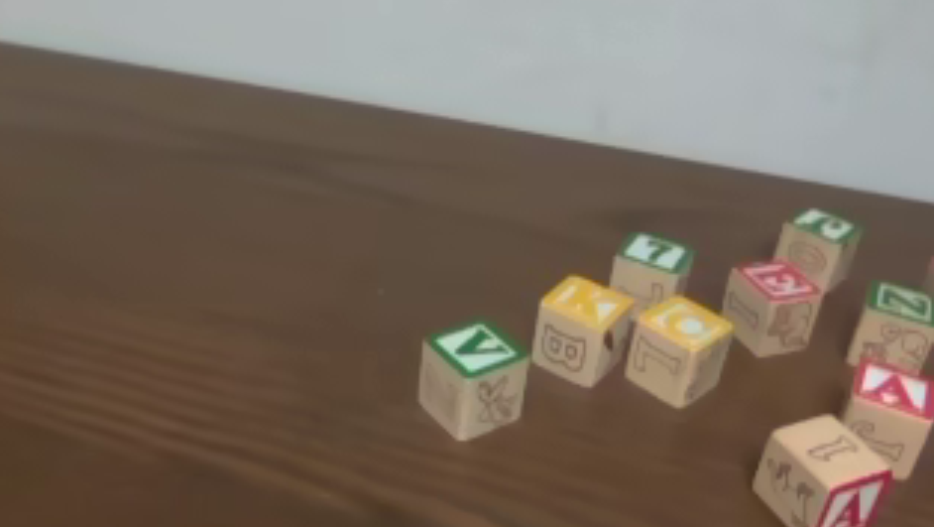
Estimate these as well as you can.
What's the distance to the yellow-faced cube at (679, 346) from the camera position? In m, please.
It's 0.380 metres away.
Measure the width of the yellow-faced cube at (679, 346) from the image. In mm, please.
That'd be about 36 millimetres.
